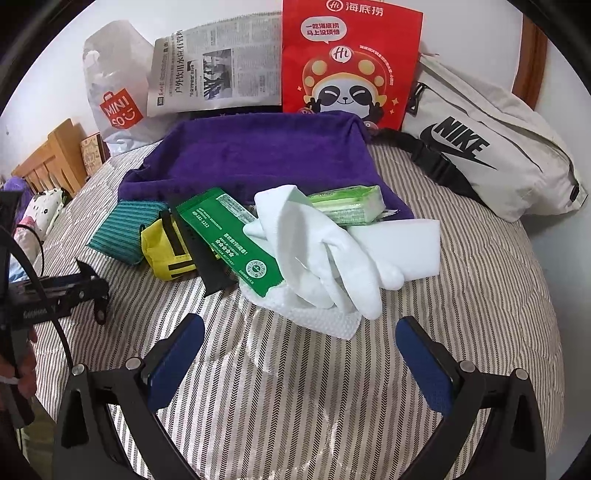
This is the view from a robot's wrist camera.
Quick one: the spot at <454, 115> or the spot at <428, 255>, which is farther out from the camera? The spot at <454, 115>
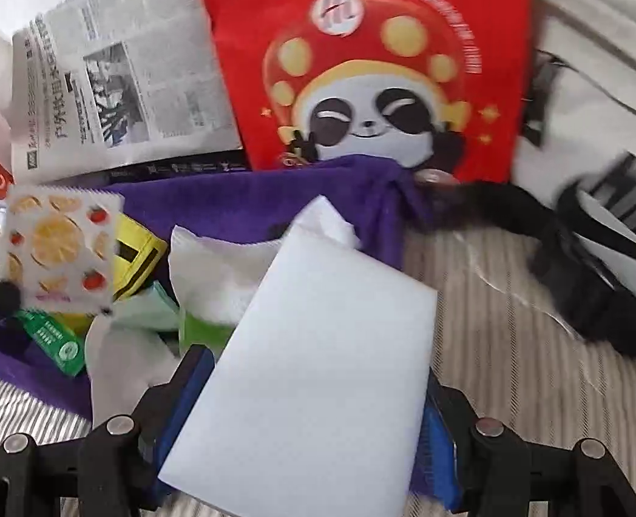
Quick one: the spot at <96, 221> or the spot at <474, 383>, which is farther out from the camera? The spot at <474, 383>
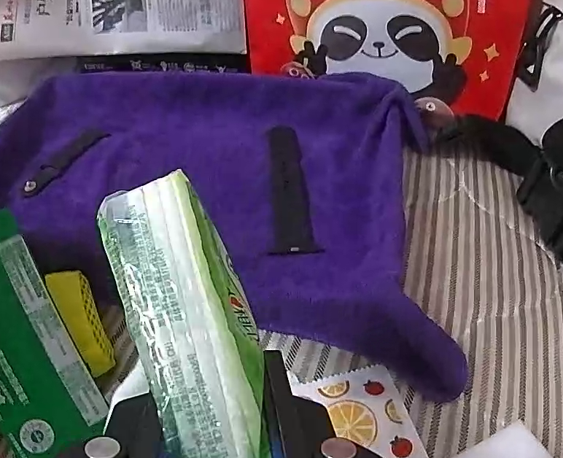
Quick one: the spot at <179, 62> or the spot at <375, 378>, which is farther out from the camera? The spot at <179, 62>
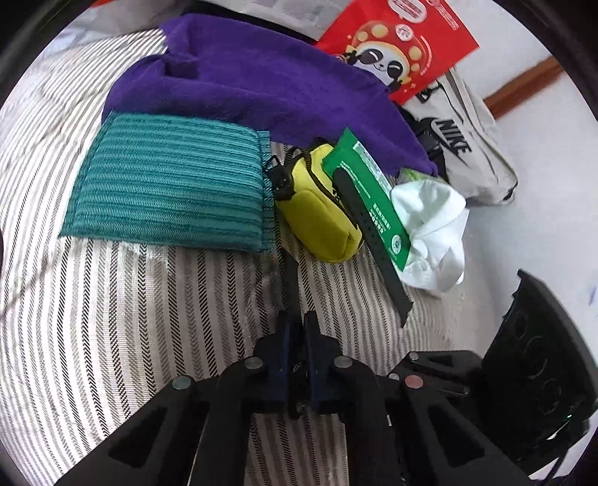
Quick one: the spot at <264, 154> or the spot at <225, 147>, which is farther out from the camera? The spot at <264, 154>
